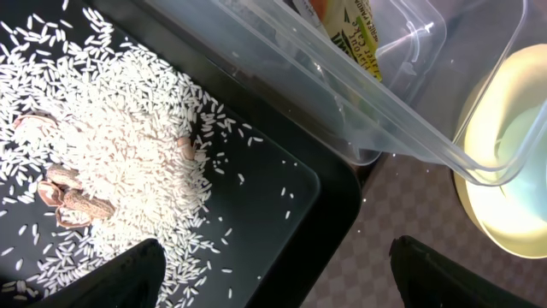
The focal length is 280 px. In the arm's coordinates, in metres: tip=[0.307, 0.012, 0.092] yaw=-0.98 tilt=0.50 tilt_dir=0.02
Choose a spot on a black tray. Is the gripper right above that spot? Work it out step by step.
Black tray: at (282, 197)
Where the gripper would land: (232, 197)
Offset right in the image ≈ 0.035 m
Offset up in the image ≈ -0.001 m
Image right, in the arm's axes = (cos(yaw), sin(yaw)) = (cos(-0.98), sin(-0.98)) = (0.557, -0.830)
Image up, in the arm's axes = (-sin(yaw), cos(yaw)) = (0.830, 0.557)
Move = offset right × image right + offset up × image up = 0.035 × (0.557, -0.830) + (-0.001) × (0.830, 0.557) = (0.019, -0.030) m
New position = tip + move = (0.307, 0.012) + (0.019, -0.030) = (0.326, -0.018) m
Distance to move = √(0.019² + (-0.030)²) = 0.036 m
Lined up (within 0.02 m)? 0.036 ≥ 0.02, so no
